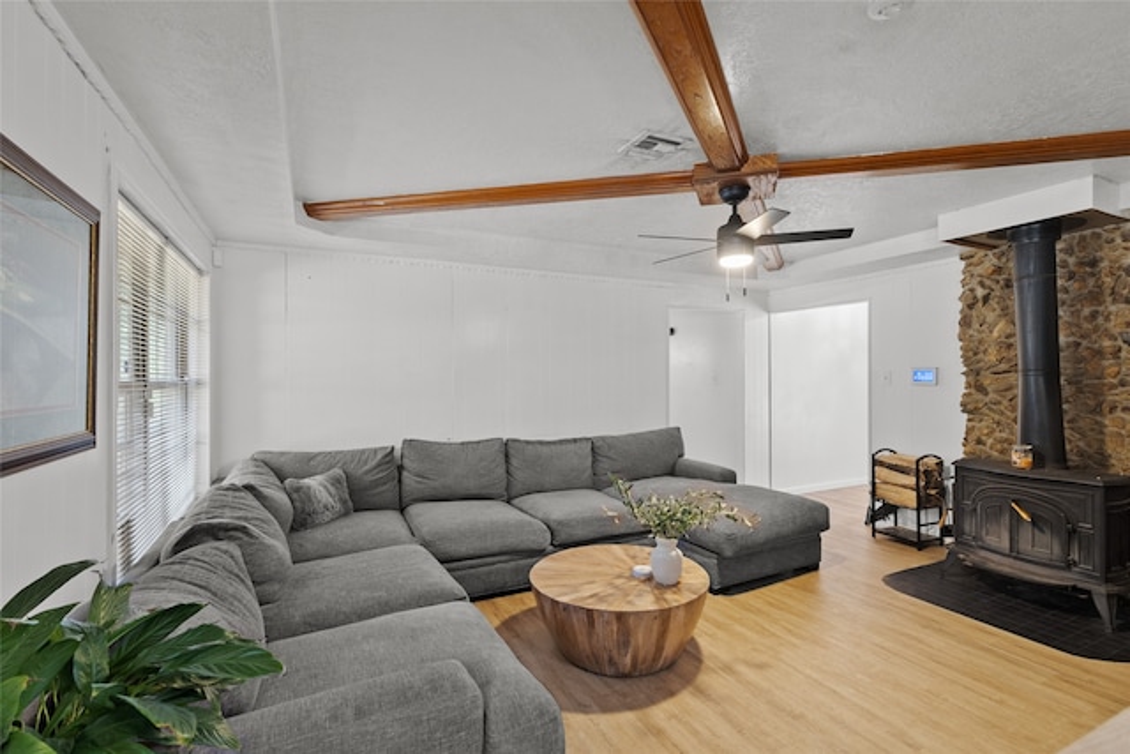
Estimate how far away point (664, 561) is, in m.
2.75
